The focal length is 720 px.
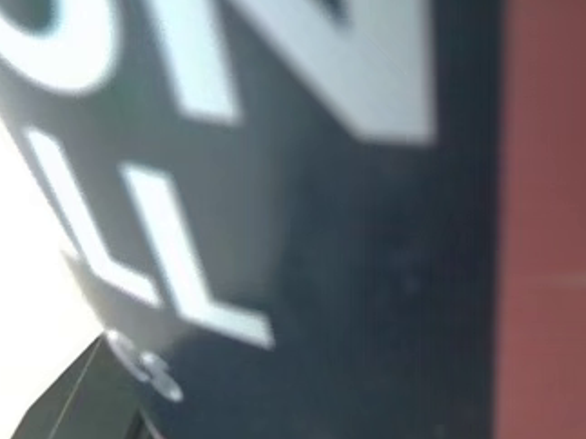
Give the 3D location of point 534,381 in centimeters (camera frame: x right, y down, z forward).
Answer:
(1.5, 1.0, 4.2)

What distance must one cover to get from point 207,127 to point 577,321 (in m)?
0.024

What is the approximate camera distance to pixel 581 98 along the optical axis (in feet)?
0.106

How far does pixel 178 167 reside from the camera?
0.043 metres

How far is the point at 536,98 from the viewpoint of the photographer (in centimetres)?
3.3

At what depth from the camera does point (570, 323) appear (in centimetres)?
3.9

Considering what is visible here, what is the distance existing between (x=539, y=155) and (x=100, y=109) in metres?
0.026

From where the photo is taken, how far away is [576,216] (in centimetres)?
3.6

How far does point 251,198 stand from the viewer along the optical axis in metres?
0.042

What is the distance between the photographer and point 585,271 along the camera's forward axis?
37 mm

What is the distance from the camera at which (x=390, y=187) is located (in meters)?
0.038

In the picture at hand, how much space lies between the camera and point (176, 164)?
43mm

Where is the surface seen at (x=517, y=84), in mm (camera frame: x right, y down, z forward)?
(11, -6, 33)

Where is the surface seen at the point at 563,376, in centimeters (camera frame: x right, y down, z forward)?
(1.6, 1.0, 4.1)
